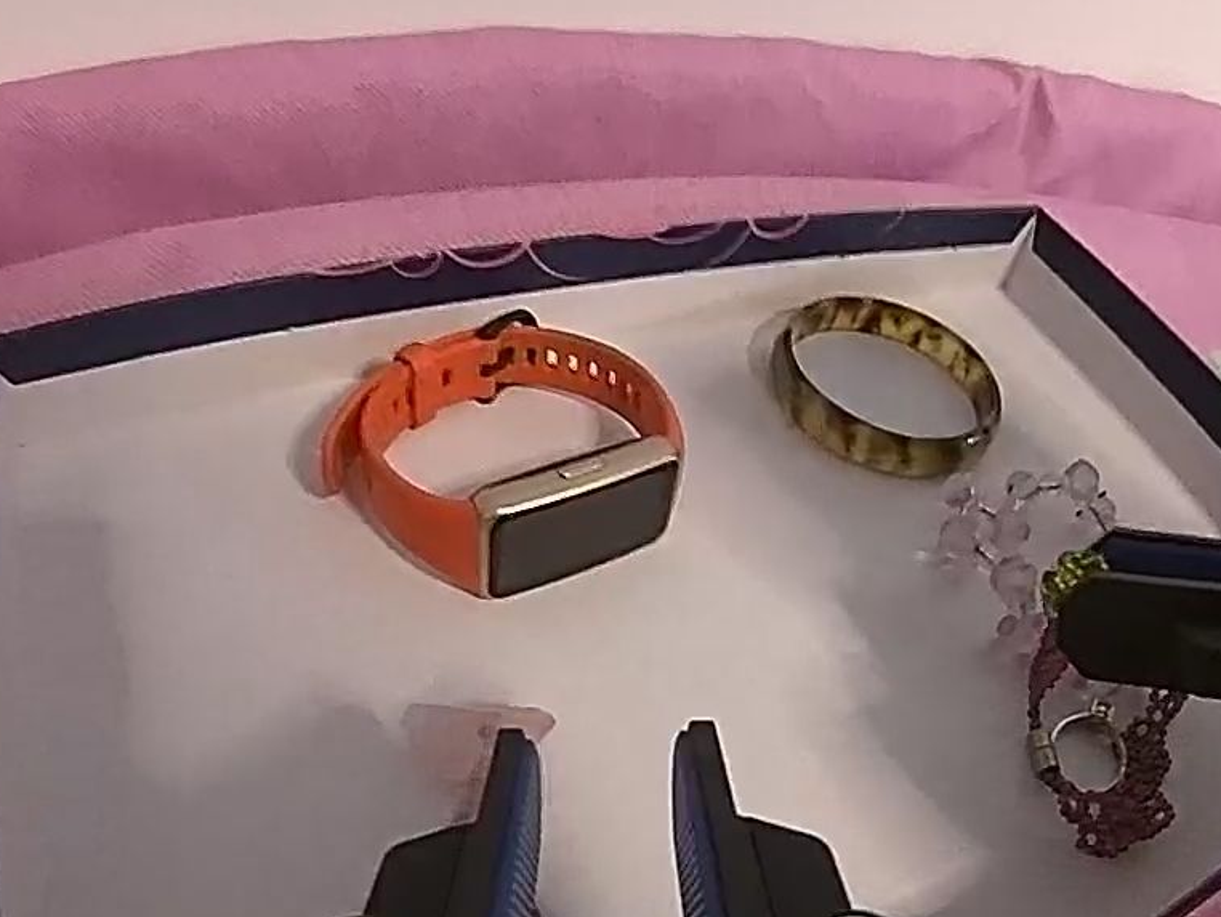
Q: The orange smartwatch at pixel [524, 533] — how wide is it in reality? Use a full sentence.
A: Measured across, the orange smartwatch at pixel [524, 533] comes to 6.6 centimeters.
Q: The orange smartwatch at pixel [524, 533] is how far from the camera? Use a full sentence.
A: The distance between the camera and the orange smartwatch at pixel [524, 533] comes out to 17.7 centimeters.
